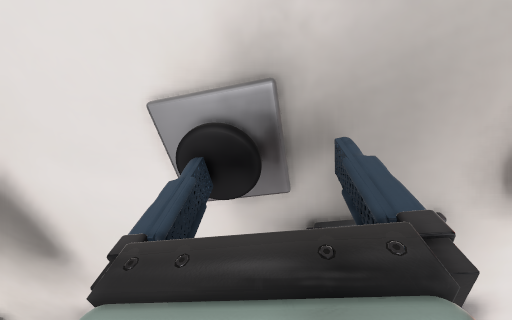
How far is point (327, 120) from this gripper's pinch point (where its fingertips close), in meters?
0.067

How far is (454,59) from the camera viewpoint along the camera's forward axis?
146 millimetres

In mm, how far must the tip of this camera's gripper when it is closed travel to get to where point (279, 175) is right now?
43

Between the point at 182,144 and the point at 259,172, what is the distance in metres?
0.063

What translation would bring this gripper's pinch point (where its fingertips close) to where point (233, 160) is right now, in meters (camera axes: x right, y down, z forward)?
(-0.027, -0.003, 0.004)

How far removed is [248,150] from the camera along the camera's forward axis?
152mm

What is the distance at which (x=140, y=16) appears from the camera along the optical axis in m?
0.146

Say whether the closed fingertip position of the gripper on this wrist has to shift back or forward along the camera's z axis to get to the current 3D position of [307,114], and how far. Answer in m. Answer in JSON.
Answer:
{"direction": "forward", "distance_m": 0.019}

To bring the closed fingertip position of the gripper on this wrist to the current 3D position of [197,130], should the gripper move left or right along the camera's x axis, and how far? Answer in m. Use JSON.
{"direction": "left", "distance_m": 0.052}

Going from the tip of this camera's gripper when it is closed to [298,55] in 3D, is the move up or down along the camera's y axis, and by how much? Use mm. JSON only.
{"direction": "up", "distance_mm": 81}

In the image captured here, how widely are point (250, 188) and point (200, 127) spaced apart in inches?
2.49

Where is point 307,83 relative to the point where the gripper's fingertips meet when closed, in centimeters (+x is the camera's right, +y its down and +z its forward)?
(3.1, -6.4, 0.7)

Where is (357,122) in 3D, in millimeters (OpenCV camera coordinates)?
(86, -32, 173)

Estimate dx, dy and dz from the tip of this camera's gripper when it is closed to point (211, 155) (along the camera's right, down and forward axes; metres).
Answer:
(-0.044, -0.007, 0.004)

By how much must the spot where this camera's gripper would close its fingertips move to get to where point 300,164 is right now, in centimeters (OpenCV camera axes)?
(3.3, 0.1, 4.3)

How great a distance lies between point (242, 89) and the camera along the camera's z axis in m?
0.156

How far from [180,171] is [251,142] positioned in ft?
0.210

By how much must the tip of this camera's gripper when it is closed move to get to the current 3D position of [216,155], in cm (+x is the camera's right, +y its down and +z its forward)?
(-4.0, -0.7, 0.3)

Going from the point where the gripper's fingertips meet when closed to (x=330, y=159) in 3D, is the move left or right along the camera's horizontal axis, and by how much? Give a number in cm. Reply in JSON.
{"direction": "right", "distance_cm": 6.1}

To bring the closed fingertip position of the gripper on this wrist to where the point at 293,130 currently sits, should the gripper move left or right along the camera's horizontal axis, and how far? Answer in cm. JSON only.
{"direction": "right", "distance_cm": 2.4}
